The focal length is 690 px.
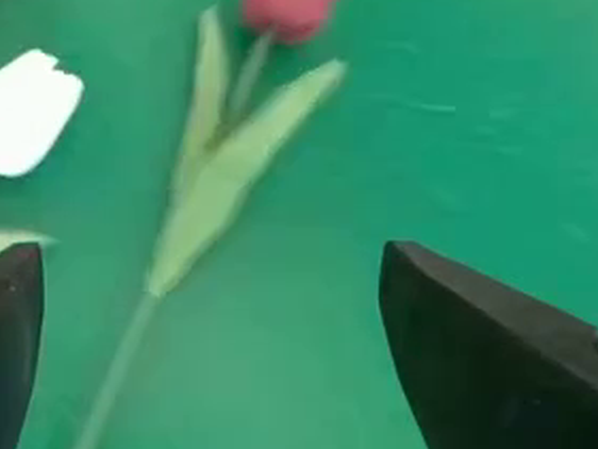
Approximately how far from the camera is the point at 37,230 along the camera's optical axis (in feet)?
0.800

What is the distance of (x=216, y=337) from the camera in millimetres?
251

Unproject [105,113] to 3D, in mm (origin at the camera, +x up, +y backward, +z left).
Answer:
(44, -267, 77)

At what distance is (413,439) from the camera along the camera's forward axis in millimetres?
259

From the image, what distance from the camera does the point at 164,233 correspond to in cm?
25.7

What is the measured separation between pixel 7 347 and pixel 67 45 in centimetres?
22.1

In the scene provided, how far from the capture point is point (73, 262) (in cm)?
24.4

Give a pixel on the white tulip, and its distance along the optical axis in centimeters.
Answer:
(18,111), 23.0 centimeters

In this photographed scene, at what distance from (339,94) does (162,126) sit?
0.254 ft

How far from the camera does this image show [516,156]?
0.312 m

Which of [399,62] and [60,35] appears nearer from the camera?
[60,35]

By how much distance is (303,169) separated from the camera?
0.283 m

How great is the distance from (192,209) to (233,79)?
0.070 meters

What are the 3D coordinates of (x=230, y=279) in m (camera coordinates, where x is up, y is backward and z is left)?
(-0.020, -0.259, 0.026)

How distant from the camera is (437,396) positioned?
0.337 ft

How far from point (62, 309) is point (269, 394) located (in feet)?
0.256

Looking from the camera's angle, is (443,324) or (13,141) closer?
(443,324)

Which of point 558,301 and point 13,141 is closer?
point 13,141
